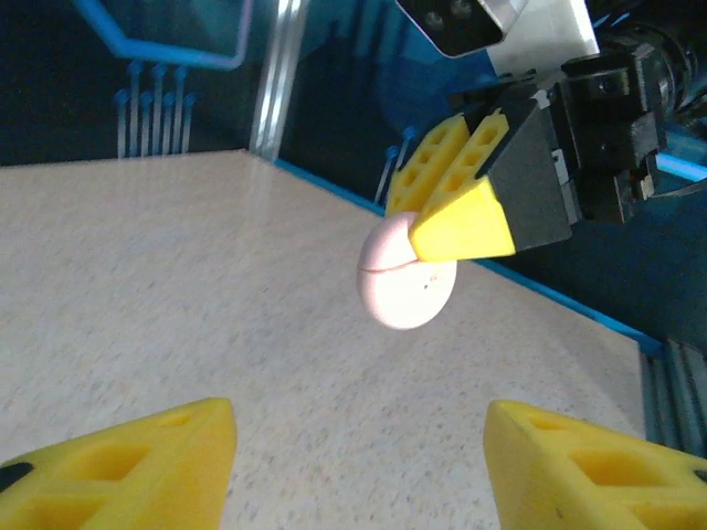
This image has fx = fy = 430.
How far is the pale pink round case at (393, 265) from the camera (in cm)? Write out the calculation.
Physical size: about 4.6 cm
Endpoints: (367, 235), (436, 314)
Size in pixels = sqrt((436 - 367)^2 + (314 - 235)^2) = 105 px
Distance = focal length * physical size / size in pixels = 430 * 4.6 / 105 = 18.8 cm
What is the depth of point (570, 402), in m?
0.39
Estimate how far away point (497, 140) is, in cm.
16.4
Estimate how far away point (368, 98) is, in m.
0.71
